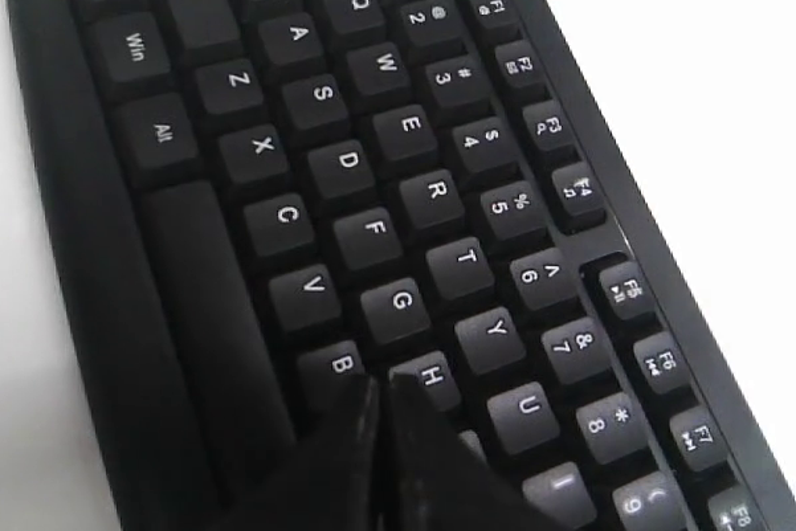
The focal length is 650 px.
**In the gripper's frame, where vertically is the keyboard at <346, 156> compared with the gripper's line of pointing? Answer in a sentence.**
Nudge it 4.5 cm up.

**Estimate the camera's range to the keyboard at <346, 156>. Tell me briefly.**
About 15.9 cm.

